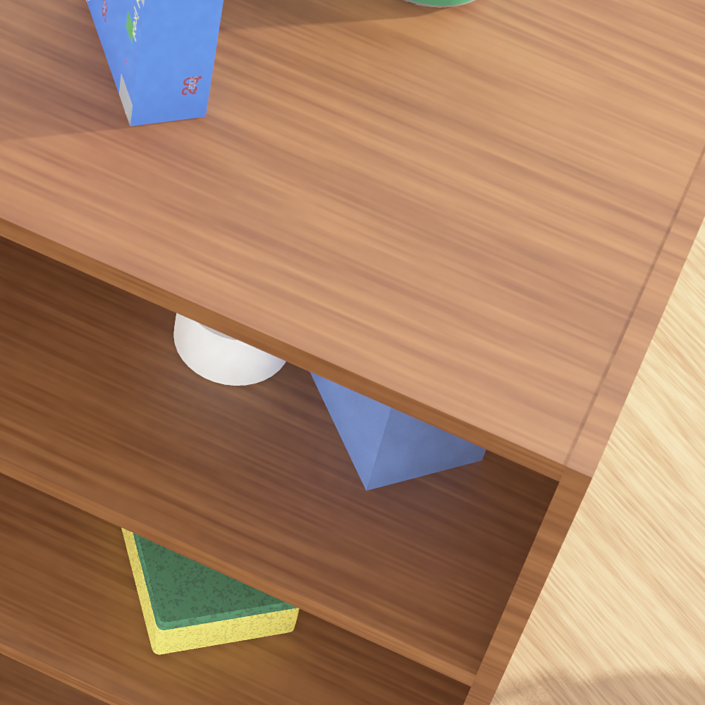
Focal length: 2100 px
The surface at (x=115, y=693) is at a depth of 89.0 centimeters.
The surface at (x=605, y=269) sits 71.0 centimeters from the camera.
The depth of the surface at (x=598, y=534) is 115.7 centimeters.
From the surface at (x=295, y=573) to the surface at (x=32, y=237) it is 17.5 centimeters.
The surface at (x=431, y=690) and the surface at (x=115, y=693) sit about 13.7 centimeters from each other.
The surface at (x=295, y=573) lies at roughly 77.9 centimeters from the camera.
